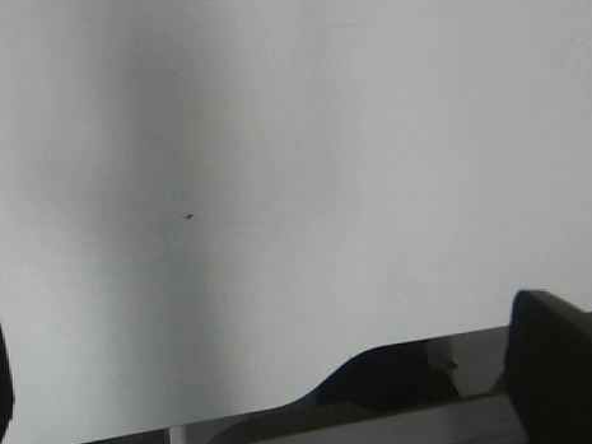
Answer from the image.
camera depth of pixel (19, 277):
26cm.
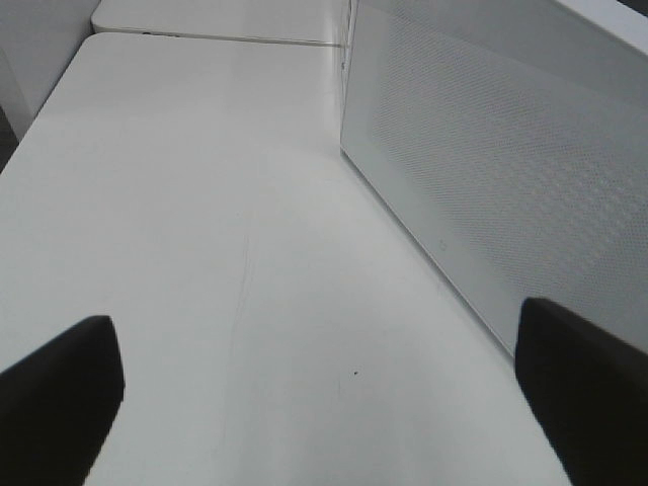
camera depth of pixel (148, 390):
37cm.
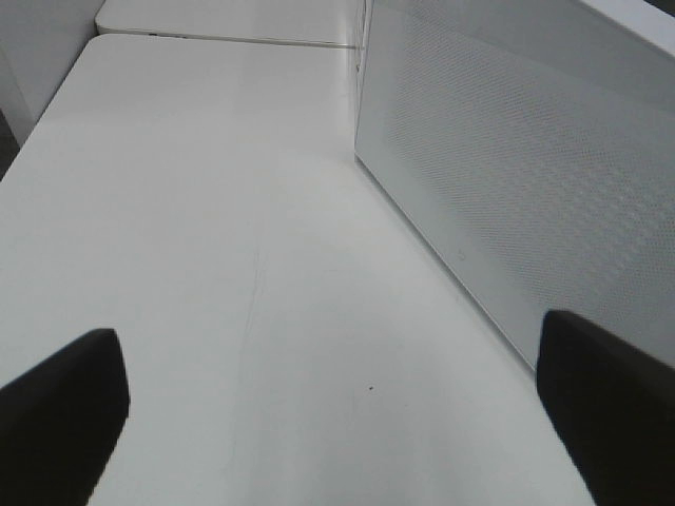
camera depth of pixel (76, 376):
10cm.
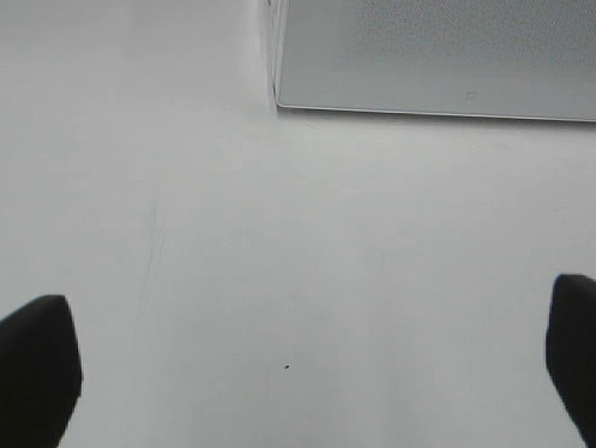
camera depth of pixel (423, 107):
46cm.
